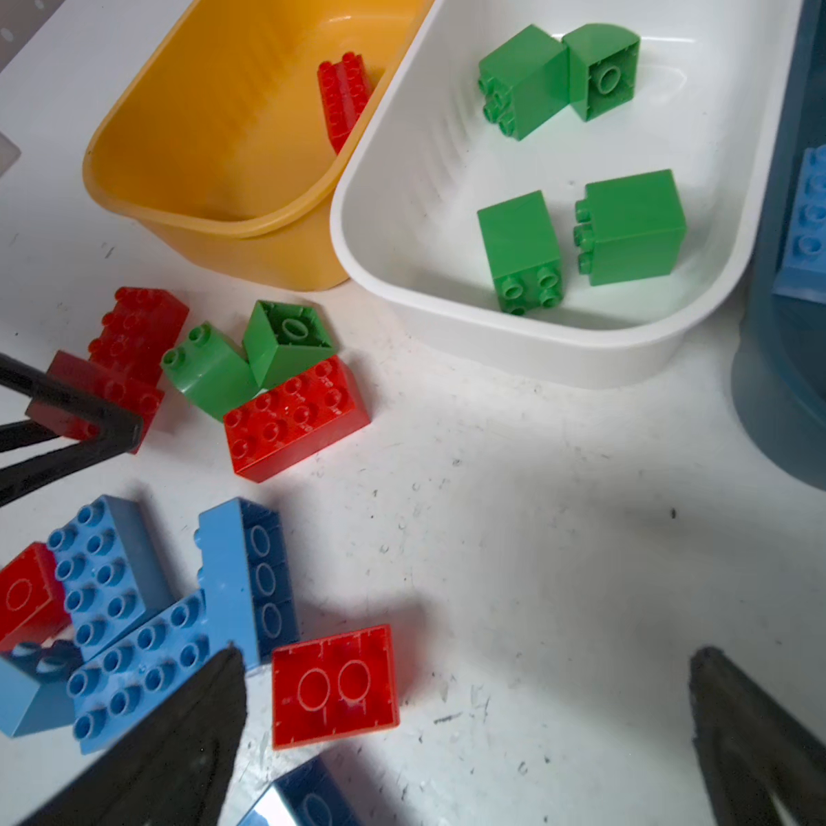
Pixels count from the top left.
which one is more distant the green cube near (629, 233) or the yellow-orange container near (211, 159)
yellow-orange container
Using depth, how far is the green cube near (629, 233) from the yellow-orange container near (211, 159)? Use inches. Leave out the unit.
11.0
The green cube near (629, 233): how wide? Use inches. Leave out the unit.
1.8
